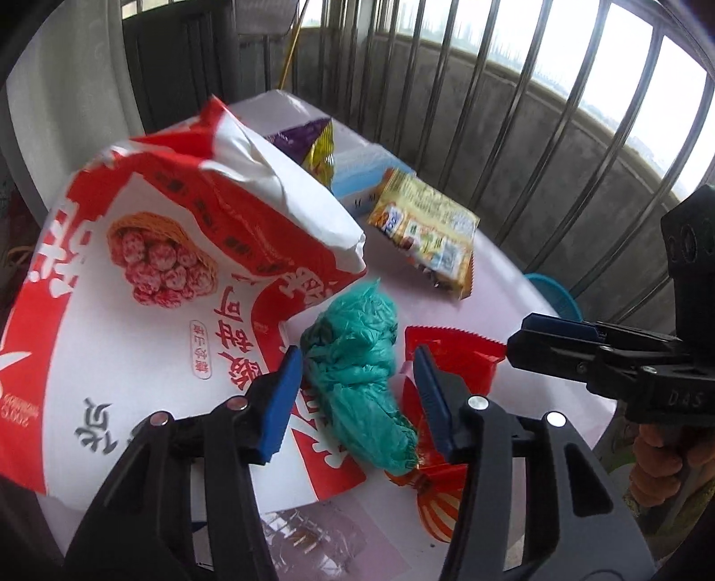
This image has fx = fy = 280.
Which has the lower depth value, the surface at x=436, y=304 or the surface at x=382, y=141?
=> the surface at x=436, y=304
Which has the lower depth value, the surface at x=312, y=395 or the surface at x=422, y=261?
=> the surface at x=312, y=395
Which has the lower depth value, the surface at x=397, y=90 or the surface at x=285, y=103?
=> the surface at x=285, y=103
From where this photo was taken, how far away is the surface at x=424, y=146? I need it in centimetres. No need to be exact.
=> 97 cm
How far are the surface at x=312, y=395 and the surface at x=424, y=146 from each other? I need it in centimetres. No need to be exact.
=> 108 cm
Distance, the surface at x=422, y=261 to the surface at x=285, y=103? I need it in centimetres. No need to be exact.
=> 45 cm
